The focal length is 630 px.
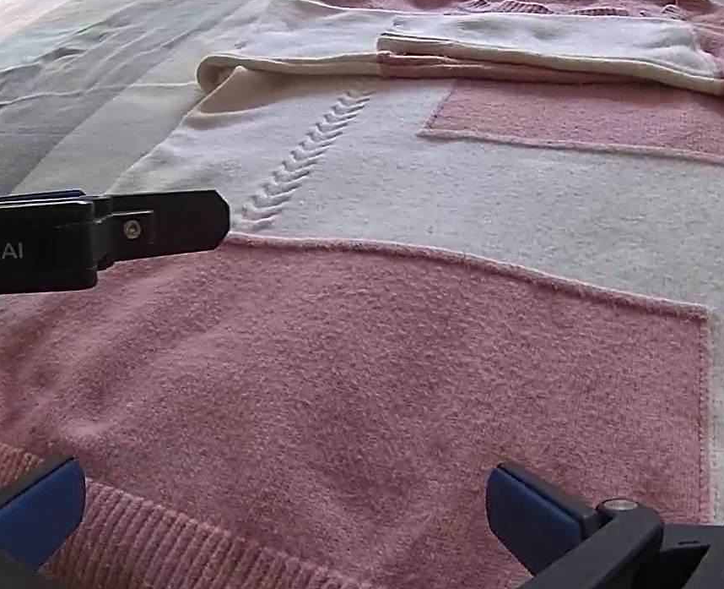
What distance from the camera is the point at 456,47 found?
37.7cm

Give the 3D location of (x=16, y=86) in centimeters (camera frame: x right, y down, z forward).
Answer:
(-33.6, -21.2, 53.4)

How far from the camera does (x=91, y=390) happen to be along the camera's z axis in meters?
0.217

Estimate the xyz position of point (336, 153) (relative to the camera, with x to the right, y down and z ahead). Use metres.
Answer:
(-0.012, -0.072, 0.317)

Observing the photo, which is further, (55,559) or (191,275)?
(191,275)

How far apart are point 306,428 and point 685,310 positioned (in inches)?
5.49

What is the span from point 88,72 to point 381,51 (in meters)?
0.290

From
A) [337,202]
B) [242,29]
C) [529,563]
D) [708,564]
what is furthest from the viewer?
[242,29]

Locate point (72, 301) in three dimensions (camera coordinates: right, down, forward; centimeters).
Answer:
(-12.7, 0.2, 25.7)

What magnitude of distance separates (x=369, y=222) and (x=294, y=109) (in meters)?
0.138

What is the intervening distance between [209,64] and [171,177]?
0.414 ft

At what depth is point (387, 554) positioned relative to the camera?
160 millimetres

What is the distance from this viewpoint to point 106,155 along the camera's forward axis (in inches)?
14.48

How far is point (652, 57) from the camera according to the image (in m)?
0.334

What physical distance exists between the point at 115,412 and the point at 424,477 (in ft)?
0.368

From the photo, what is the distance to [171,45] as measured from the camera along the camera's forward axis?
51.7 centimetres

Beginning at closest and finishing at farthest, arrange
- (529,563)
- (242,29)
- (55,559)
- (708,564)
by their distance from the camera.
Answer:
(708,564)
(529,563)
(55,559)
(242,29)

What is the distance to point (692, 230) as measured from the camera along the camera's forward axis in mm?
236

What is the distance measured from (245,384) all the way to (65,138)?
29.2cm

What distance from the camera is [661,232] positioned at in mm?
238

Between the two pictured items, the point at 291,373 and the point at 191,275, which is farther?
the point at 191,275

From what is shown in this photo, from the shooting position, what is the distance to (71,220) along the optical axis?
124mm

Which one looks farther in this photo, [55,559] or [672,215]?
[672,215]
